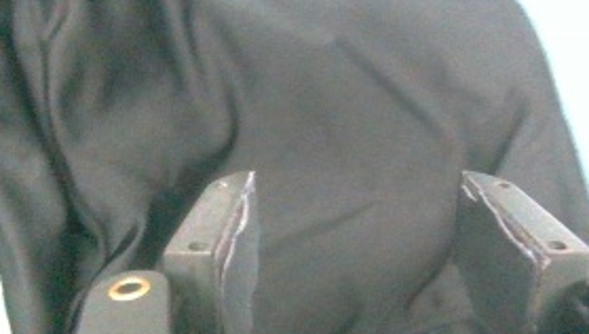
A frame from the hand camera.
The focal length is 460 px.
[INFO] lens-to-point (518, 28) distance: 19.5 centimeters
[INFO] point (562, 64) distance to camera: 19.4 centimeters
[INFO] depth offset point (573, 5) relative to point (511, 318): 12.2 centimeters
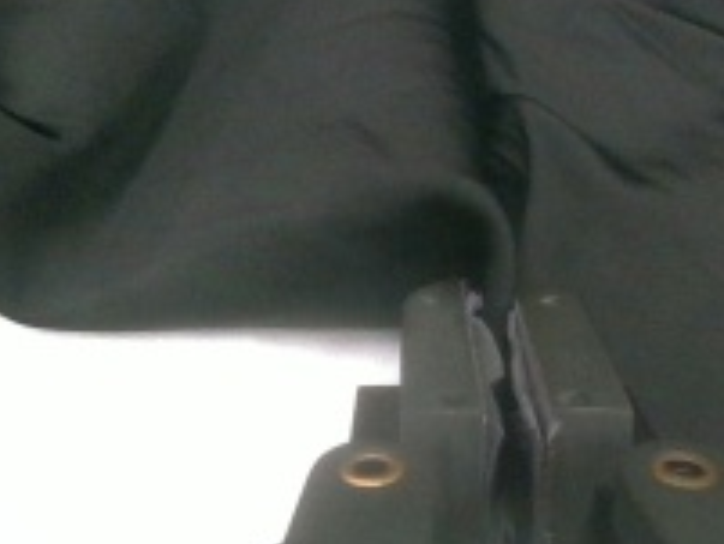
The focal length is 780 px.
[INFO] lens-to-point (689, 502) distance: 6.4 centimeters
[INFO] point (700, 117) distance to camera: 19.5 centimeters
